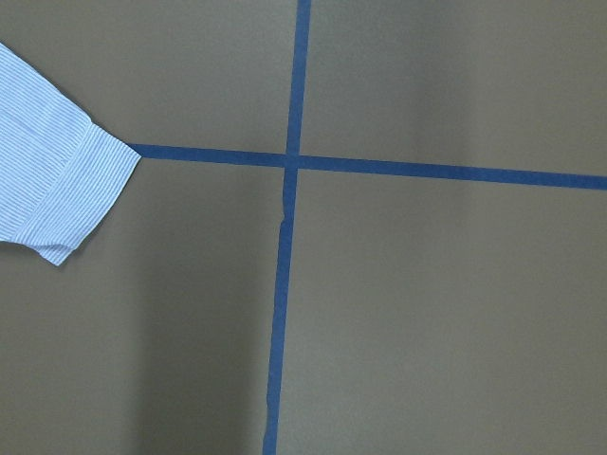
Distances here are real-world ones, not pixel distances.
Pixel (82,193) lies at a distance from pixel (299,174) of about 164 mm.
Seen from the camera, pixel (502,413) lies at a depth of 322 mm.
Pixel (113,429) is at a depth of 329 mm.
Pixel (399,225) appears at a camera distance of 324 mm.
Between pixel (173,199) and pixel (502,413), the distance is 291 mm.
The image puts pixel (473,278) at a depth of 323 mm.
